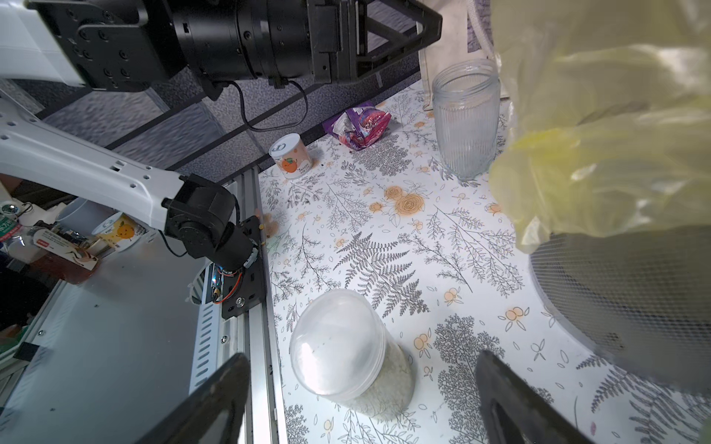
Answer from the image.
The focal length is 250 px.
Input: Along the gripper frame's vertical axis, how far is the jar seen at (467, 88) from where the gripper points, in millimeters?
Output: Shift 90 millimeters up.
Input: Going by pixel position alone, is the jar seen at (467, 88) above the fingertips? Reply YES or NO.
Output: YES.
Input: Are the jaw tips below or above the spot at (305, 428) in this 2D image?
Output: The jaw tips appear above the spot at (305, 428) in the 2D image.
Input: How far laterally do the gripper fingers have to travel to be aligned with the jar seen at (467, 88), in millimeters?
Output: It comes to 135 millimeters right.
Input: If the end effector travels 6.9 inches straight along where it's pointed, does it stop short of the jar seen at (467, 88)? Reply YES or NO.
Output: YES
